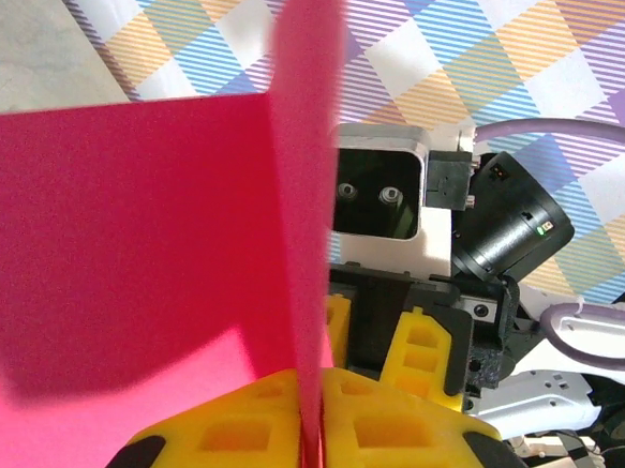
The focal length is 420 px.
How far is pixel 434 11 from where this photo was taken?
0.630 metres

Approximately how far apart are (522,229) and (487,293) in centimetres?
6.0

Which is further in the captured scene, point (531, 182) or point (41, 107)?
point (41, 107)

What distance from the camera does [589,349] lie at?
1.117 feet

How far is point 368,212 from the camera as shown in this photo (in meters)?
0.180

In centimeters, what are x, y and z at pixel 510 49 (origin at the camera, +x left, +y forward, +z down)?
(-29.9, 63.0, -27.8)

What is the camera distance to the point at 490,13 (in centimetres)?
62.0

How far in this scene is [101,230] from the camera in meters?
0.120

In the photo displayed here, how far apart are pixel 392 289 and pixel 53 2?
2.264ft

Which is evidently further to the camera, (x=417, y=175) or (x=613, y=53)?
(x=613, y=53)

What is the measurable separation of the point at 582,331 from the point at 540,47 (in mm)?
473

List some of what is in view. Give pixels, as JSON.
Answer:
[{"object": "paper plane", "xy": [132, 273]}]

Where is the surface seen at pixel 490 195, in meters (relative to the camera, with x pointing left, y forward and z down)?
(-0.099, 0.235, -0.022)

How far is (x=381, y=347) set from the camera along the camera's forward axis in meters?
0.180

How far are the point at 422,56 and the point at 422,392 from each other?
0.624 metres

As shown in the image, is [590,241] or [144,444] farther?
[590,241]

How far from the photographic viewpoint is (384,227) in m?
0.181

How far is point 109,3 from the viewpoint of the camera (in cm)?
69.9
